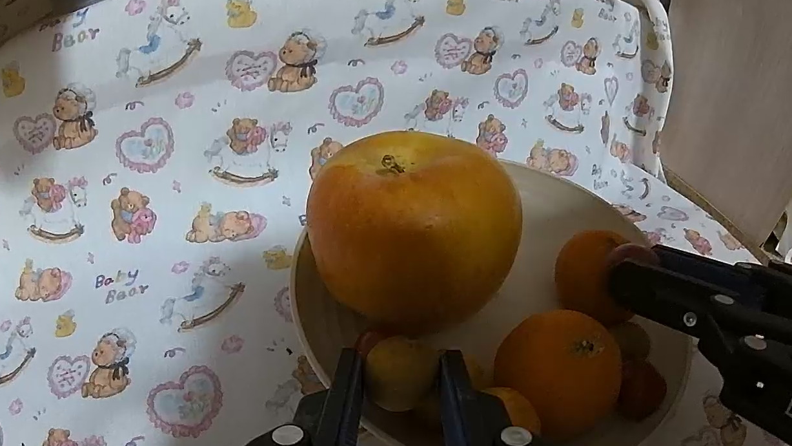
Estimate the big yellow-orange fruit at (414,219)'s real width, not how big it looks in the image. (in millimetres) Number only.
79
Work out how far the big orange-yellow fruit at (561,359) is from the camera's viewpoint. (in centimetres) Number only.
12.4
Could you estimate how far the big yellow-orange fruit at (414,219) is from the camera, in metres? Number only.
0.124
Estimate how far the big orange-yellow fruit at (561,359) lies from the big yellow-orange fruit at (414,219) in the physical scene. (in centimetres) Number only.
6.8
